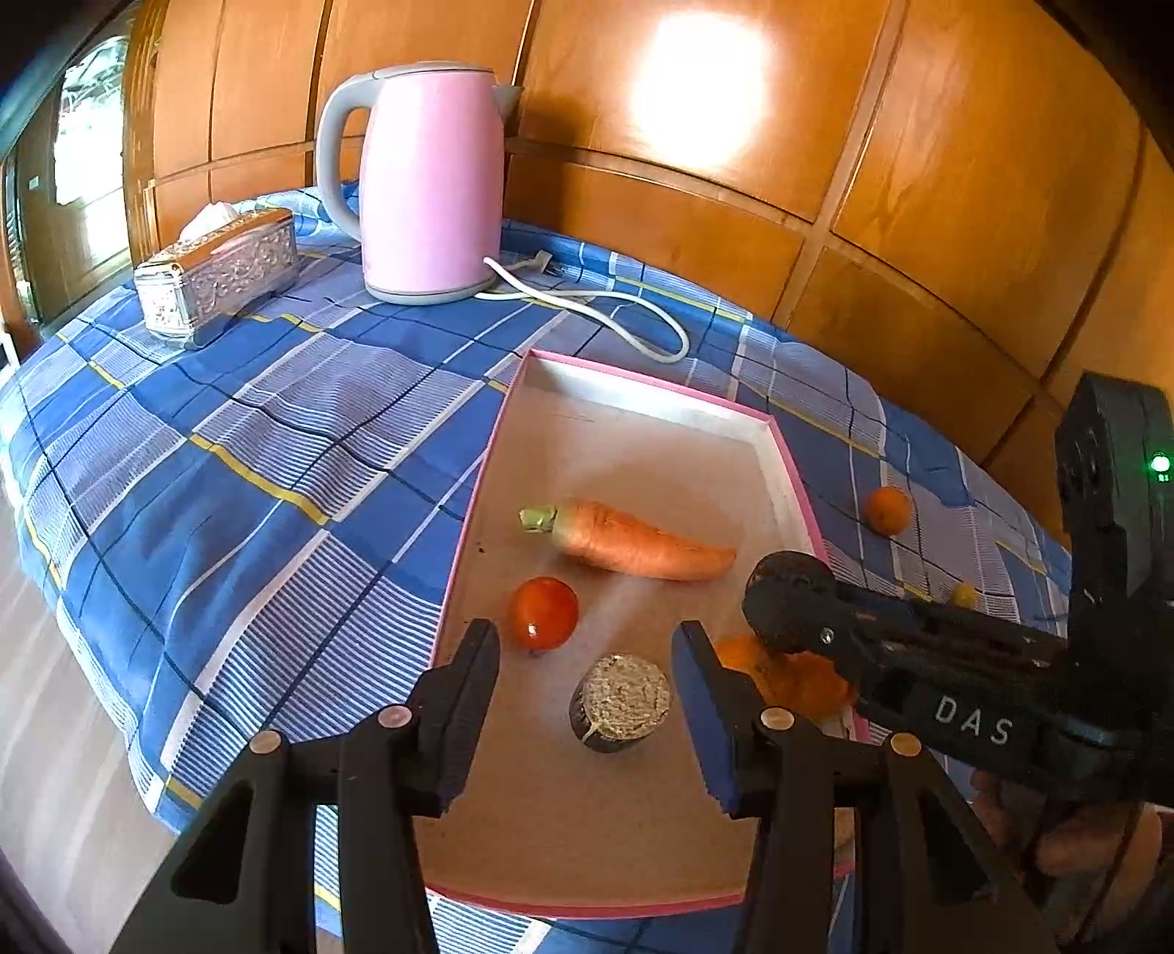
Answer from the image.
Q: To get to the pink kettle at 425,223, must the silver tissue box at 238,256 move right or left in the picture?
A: right
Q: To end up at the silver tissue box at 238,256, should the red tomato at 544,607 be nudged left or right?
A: left
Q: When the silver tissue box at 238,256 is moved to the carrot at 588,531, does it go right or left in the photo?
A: right
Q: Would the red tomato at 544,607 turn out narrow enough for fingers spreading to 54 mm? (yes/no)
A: yes
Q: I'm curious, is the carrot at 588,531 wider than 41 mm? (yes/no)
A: no
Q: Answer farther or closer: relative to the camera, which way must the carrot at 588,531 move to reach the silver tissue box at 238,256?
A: farther
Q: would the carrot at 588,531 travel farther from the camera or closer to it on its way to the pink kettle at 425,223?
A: farther
